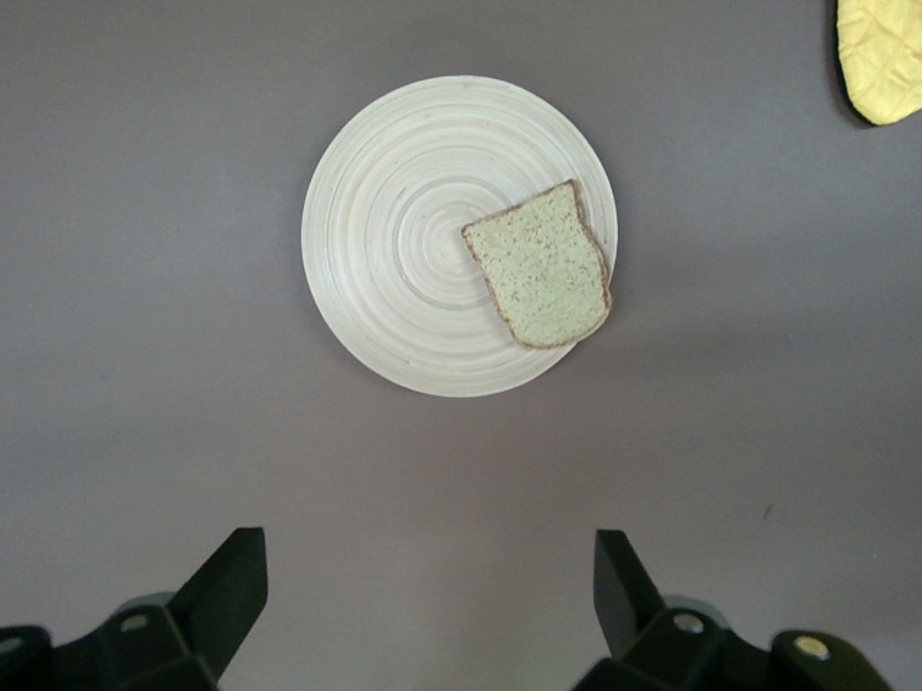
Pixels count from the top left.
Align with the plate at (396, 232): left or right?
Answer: left
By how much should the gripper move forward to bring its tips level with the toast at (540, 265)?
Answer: around 38.1 centimetres
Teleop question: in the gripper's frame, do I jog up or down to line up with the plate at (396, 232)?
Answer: up
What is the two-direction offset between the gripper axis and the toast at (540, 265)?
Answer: 8.2 centimetres to the right; 11.2 centimetres up
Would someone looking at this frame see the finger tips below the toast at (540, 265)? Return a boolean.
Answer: true
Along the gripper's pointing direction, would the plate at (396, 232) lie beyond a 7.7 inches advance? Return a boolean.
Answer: true
